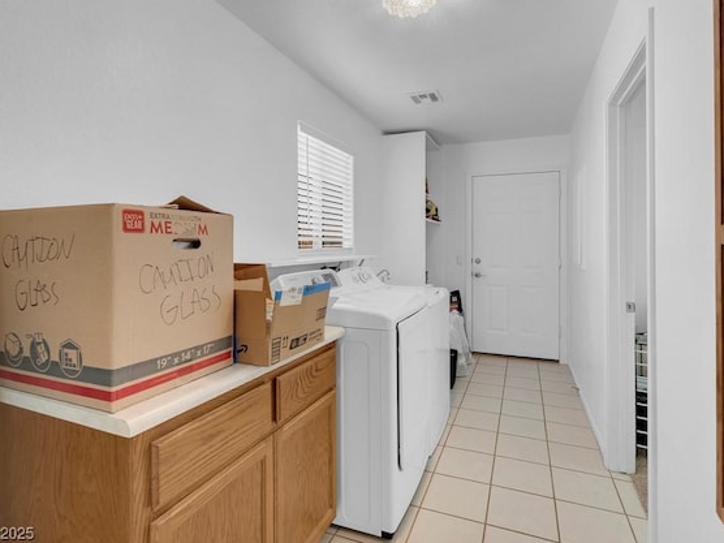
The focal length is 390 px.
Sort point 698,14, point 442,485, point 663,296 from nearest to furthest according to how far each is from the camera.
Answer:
point 698,14, point 663,296, point 442,485

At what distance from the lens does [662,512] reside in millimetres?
1268

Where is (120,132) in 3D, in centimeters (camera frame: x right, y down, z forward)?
(-86, -50, 142)

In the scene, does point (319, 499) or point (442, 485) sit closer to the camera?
point (319, 499)

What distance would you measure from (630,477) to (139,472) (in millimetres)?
2353

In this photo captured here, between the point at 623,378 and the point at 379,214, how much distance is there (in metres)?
2.34

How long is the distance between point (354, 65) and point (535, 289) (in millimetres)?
2975

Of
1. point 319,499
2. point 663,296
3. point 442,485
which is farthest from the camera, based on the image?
point 442,485

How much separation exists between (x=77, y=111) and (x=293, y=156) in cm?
121

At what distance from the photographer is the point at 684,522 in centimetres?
107

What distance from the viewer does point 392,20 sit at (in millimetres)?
1915

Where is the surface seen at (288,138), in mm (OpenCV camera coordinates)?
(-438, -800, 2341)

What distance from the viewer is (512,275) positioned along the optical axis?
166 inches

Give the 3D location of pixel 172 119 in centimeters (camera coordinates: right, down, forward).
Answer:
(-77, -62, 161)

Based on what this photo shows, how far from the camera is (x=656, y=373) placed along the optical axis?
131 cm

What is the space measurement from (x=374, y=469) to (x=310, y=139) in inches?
79.1

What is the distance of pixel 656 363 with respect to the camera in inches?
51.6

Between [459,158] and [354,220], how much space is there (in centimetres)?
186

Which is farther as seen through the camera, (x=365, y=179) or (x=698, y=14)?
(x=365, y=179)

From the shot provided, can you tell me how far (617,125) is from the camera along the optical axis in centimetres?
204

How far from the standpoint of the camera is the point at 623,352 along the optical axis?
201 centimetres

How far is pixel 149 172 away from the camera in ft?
5.00
